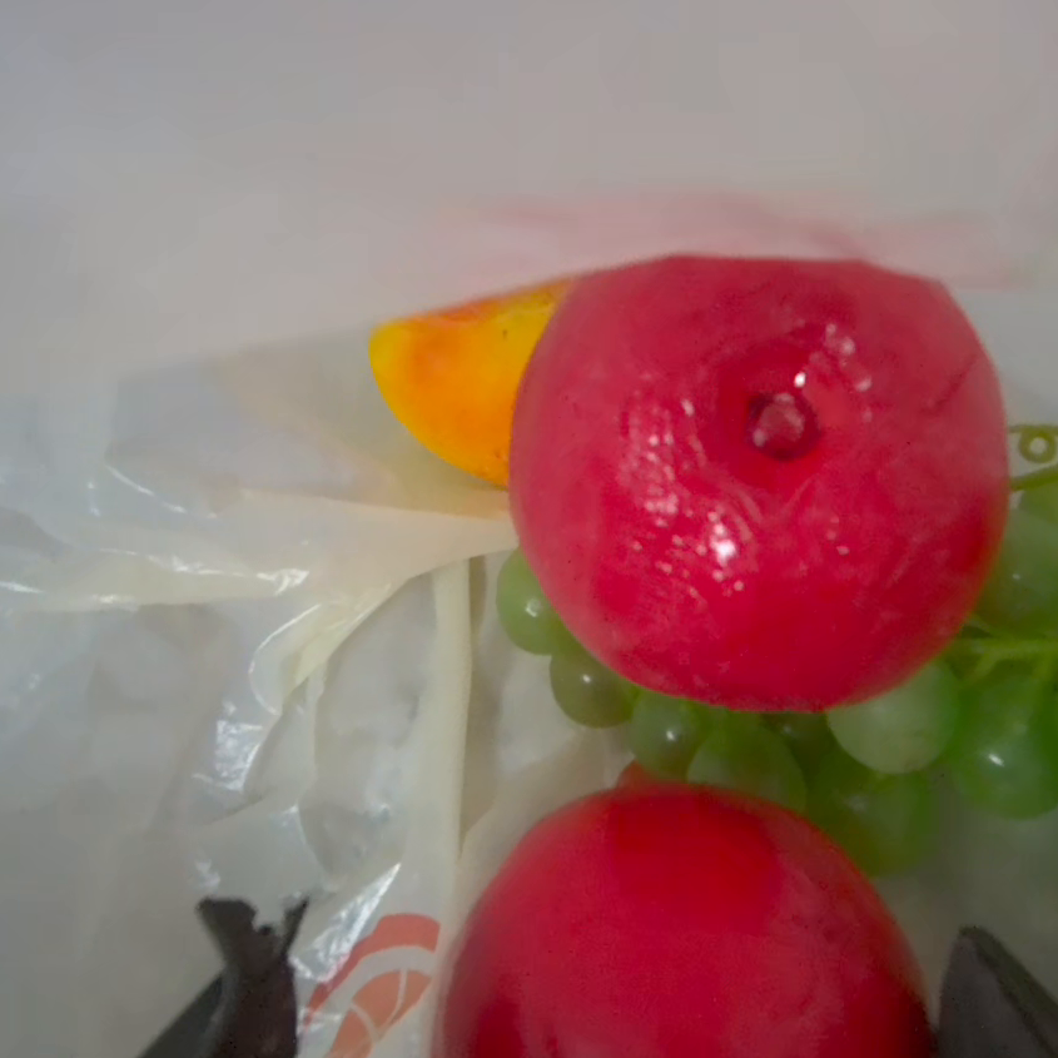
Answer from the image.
Input: Is the red fruit seen at <759, 417> found to the left or right of the orange fruit seen at <451, 359> in this wrist-cam image?
Output: right
Input: Is the red fruit seen at <759, 417> narrow enough for the robot's fingers, which open to 9 cm?
Output: yes
Input: Imagine the robot picked up the red fruit seen at <759, 417> and placed it at the orange fruit seen at <451, 359>. Would it have moved the object closer to the camera or farther from the camera?
Output: farther
